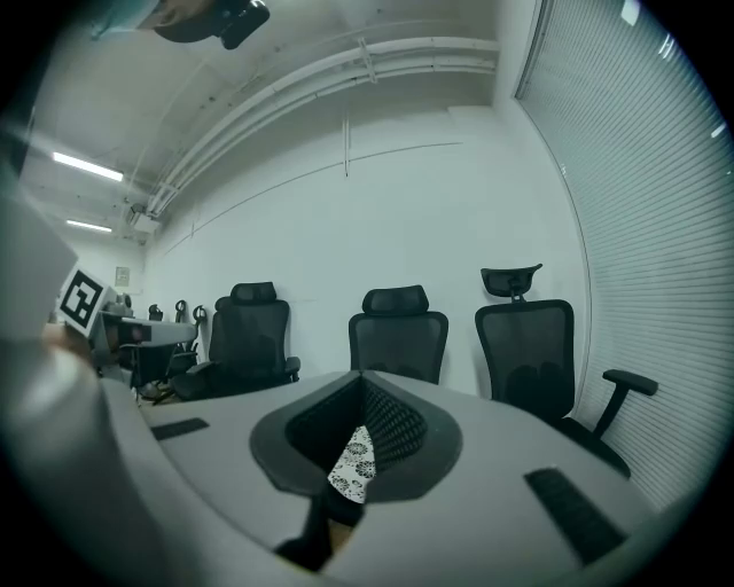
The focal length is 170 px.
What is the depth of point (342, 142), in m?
1.190
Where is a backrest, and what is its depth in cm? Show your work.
Location: (396, 337)
Edge pixels: (350, 321), (445, 337)
Size in the image = √((445 − 350)² + (337 − 321)²) = 96 px
True size ≈ 50.2 cm
Distance = focal length × true size ÷ size in the image = 170 × 50.2 ÷ 96 = 88.9 cm
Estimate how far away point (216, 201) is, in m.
1.649
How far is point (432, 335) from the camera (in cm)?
77.5
